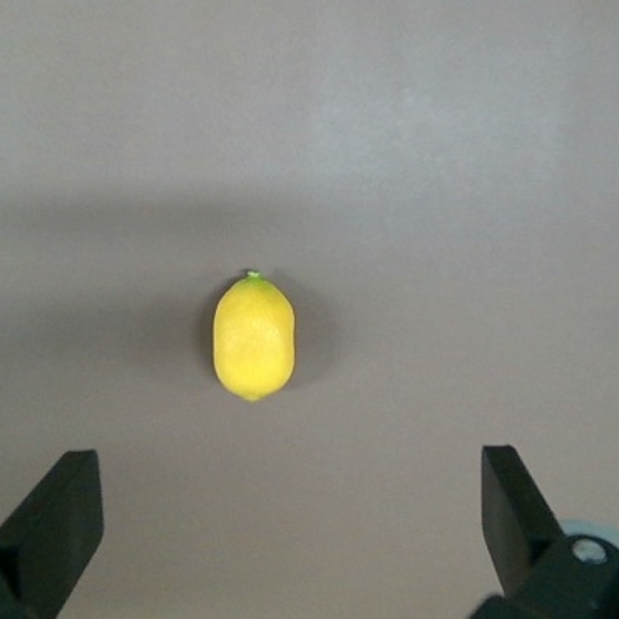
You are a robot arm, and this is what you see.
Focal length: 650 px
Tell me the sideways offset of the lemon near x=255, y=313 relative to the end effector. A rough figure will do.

About 4 centimeters to the left.

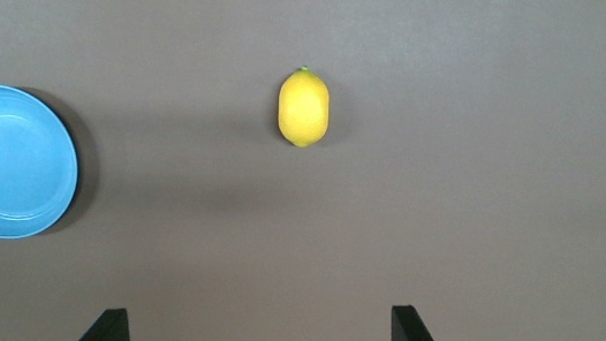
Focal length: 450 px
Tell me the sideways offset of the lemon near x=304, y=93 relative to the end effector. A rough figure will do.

About 3 centimeters to the right.

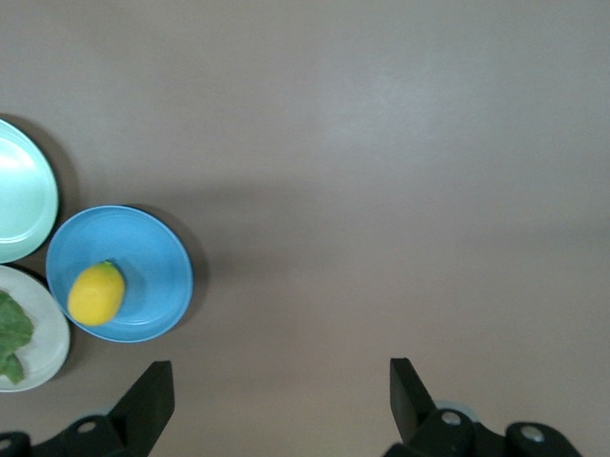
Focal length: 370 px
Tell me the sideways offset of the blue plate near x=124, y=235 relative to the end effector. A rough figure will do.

About 23 centimeters to the left.

